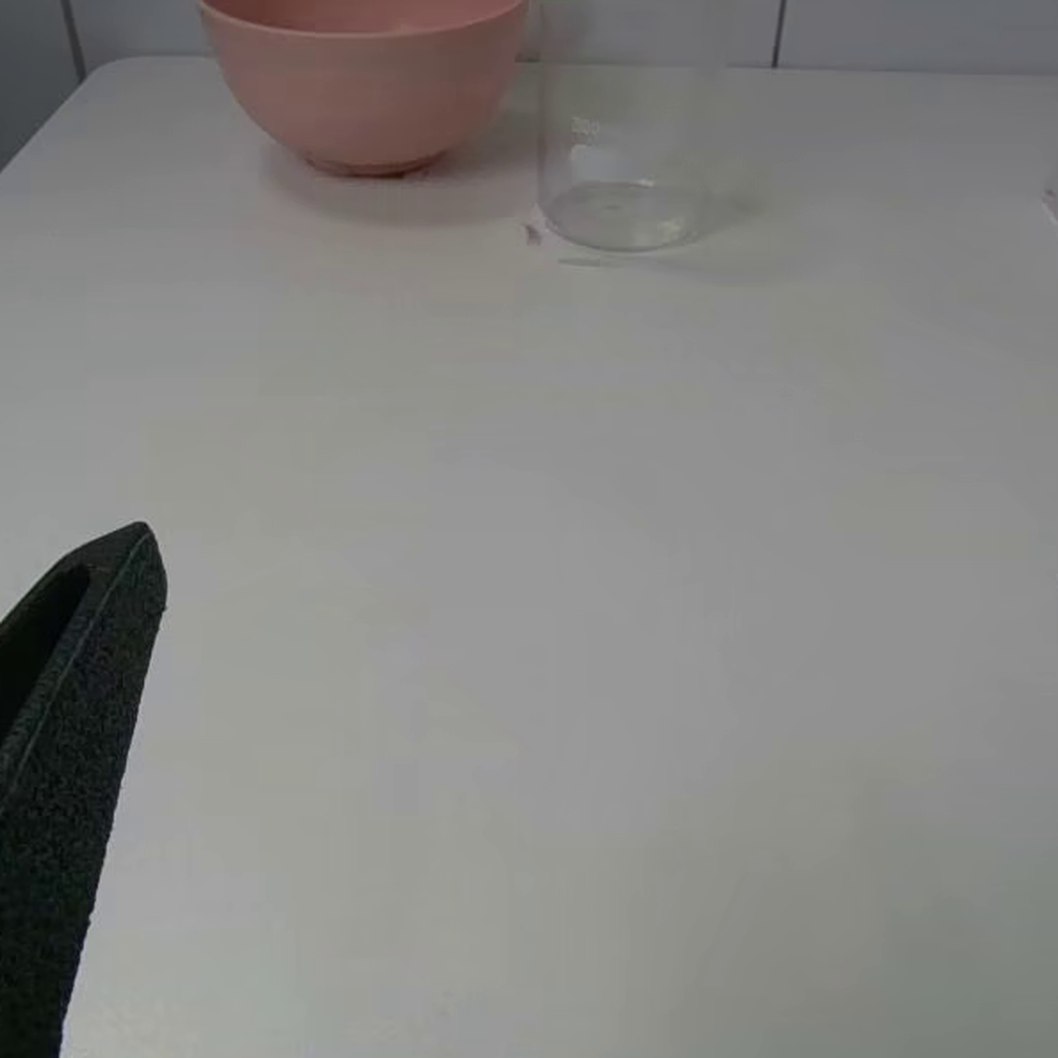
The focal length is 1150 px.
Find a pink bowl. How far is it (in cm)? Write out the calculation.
Pixel: (366, 47)
Edges: (221, 68), (513, 68)
Size in pixels = 513 - 221 = 292 px
Physical size ≈ 12.6 cm
Distance = focal length * physical size / size in pixels = 1150 * 12.6 / 292 = 49.6 cm
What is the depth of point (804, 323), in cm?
43.6
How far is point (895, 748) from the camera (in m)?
0.291
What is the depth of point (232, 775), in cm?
28.4
